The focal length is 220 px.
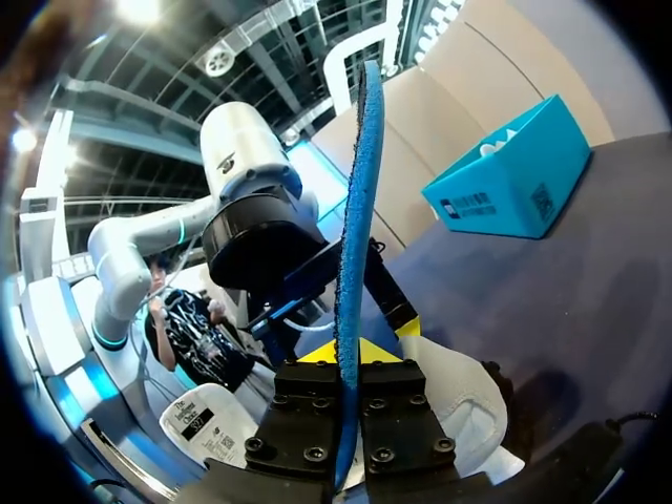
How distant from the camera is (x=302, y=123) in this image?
4701 mm

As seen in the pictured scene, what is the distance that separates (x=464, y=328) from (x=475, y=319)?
0.056 feet

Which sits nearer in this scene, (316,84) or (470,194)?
(470,194)

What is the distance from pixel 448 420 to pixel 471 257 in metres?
0.360

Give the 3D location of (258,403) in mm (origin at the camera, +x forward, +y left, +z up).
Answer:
(977, 524, -828)

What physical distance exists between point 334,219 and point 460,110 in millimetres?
1686

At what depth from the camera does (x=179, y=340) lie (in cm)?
93.0

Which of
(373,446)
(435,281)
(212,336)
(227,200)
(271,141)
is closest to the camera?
(373,446)

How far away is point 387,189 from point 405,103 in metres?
0.906

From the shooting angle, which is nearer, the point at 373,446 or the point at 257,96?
the point at 373,446

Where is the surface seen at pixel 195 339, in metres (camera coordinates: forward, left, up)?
(0.992, 0.905, -0.476)

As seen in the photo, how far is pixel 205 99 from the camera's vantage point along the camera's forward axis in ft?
8.957

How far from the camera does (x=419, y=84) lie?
162.0cm

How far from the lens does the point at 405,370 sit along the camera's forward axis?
0.257 ft

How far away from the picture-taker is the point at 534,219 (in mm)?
229

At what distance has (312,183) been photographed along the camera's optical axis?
1.748 m

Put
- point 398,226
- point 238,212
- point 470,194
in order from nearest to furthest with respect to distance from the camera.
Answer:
point 238,212, point 470,194, point 398,226

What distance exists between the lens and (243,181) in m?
0.171

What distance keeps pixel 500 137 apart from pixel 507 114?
5.275ft

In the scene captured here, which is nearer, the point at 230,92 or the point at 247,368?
the point at 247,368

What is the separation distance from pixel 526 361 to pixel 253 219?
23.4 cm

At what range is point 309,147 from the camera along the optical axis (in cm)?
171.3

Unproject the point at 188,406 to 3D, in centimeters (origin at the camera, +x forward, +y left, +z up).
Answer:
(10.9, 12.9, -11.8)
